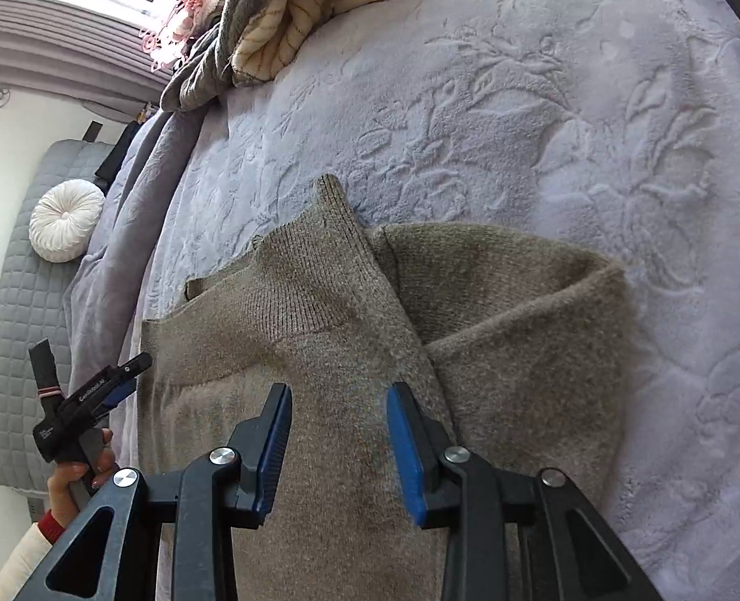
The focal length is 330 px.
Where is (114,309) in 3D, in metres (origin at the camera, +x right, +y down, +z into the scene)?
(-0.419, 0.012, 0.429)

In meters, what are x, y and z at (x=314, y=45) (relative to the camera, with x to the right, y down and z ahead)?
(-0.044, -0.233, 0.233)

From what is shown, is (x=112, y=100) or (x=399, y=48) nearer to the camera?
(x=399, y=48)

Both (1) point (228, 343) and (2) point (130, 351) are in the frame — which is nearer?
(1) point (228, 343)

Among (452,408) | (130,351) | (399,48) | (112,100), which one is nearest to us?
(452,408)

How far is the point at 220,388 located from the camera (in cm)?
21.9

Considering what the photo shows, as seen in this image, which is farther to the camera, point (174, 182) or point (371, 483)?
point (174, 182)

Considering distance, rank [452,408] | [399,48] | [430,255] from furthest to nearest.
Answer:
[399,48] → [430,255] → [452,408]

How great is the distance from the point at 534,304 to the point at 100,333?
0.607 meters

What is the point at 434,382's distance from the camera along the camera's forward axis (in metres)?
0.107

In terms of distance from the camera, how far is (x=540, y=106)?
0.107m

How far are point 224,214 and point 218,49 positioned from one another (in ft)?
0.686

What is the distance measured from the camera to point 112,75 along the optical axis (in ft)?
3.453

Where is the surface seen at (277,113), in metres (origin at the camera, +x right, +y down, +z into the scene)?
(-0.072, -0.154, 0.234)

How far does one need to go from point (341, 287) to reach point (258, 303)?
6.9cm

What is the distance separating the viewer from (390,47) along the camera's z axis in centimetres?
15.8

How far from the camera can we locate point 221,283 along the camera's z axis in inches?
9.24

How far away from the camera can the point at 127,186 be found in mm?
461

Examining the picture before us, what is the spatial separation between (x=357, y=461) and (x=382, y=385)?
3.3 centimetres

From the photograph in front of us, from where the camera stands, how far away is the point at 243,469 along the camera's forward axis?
7.1 cm

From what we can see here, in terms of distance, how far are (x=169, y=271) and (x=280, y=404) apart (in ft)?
1.084

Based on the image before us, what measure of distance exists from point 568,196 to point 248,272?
188 mm

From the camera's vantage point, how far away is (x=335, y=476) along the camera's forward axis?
4.99 inches
